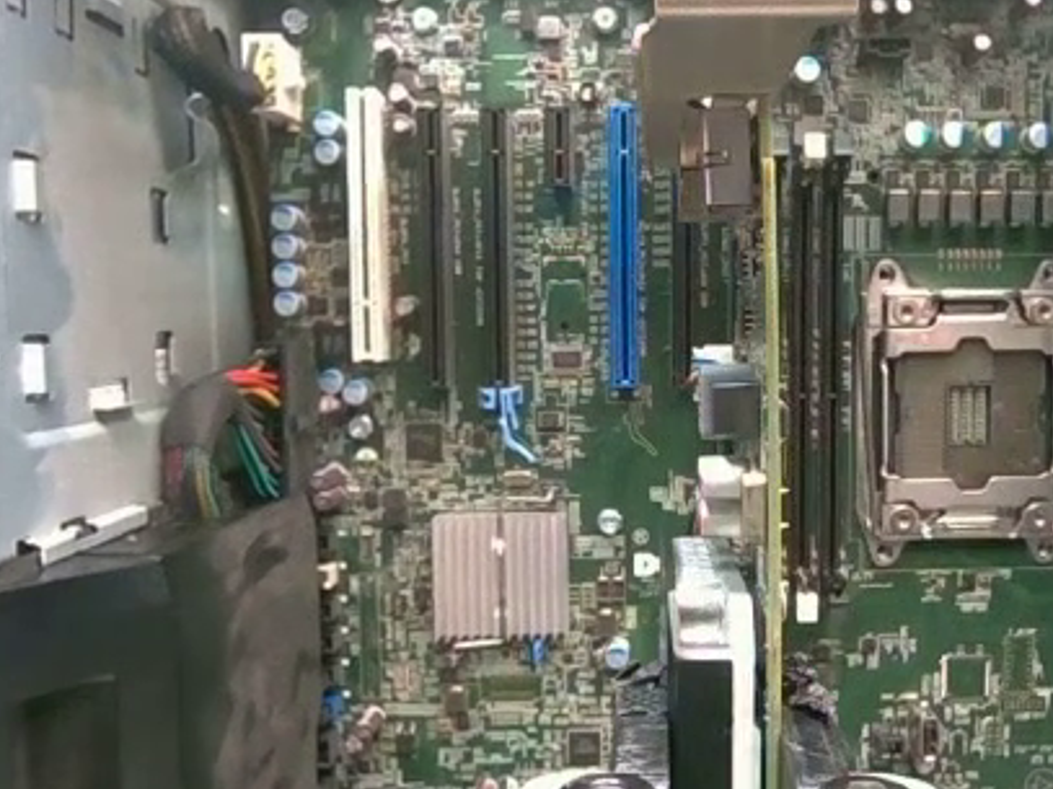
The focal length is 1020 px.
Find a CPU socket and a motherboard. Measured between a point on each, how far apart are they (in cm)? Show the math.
CPU socket: pixel (968, 389), depth ≈ 34.2 cm
Motherboard: pixel (997, 156), depth ≈ 33.8 cm
Offset in the image plane ≈ 7.8 cm
Depth offset = 34.2 − 33.8 = 0.4 cm
Straight-line distance = √(offset in the image plane² + depth offset²) = √(7.8² + 0.4²) = 7.8 cm
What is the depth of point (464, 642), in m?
0.34
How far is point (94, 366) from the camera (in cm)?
24.0
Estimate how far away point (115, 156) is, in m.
0.25
